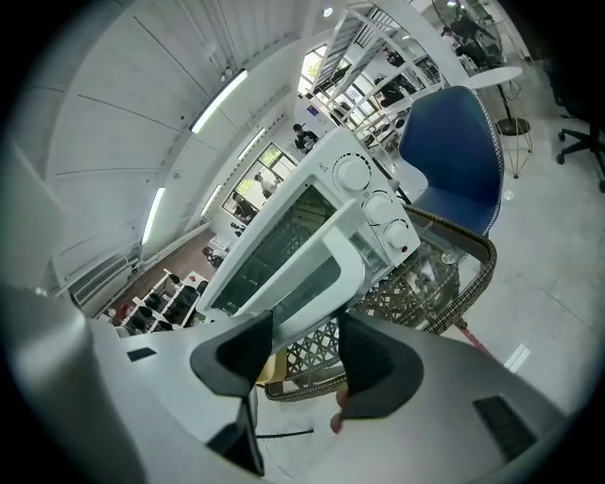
Operator: Which is farther out, point [199, 152] or point [404, 137]?
Robot: point [199, 152]
Operator: Can you tell me which is farther away, point [428, 302] or point [176, 290]?
Robot: point [176, 290]
Operator: Which object has the greater depth, point [258, 189] or point [198, 184]?
Robot: point [258, 189]
